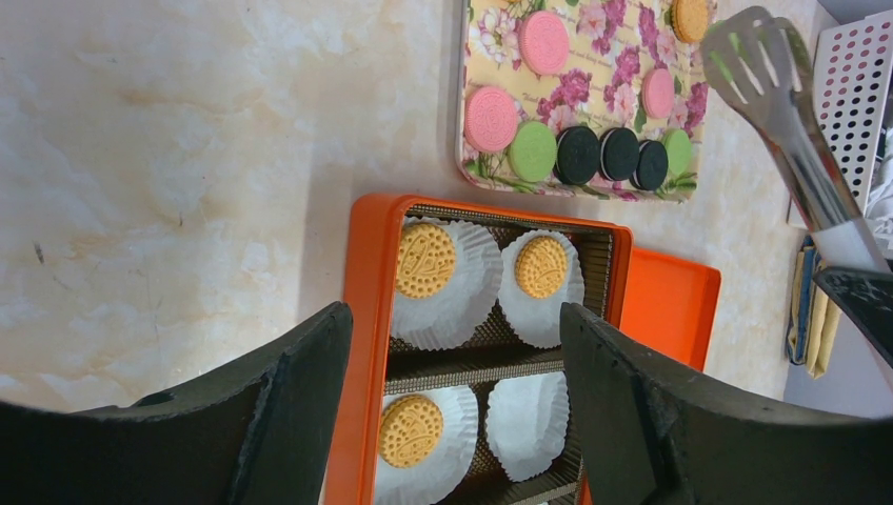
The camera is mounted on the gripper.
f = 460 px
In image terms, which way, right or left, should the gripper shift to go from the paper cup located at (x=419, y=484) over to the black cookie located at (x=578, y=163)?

Right

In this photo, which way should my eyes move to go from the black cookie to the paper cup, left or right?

Left

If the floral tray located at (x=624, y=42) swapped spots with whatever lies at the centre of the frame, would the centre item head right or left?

Right

